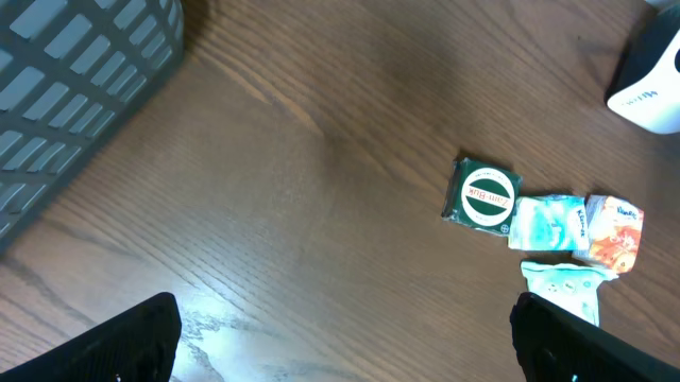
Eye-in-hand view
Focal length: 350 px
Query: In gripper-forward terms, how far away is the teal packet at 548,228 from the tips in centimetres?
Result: approx. 21.3 centimeters
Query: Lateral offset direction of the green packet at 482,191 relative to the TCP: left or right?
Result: right
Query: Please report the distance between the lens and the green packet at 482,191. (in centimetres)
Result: approx. 33.0 centimeters
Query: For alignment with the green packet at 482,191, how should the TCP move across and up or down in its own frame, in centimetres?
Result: right: 13.4 centimeters, down: 7.3 centimeters
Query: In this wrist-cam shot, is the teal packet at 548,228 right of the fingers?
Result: yes
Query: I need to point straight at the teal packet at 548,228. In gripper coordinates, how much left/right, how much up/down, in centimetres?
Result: right: 20.0 centimeters, down: 10.6 centimeters
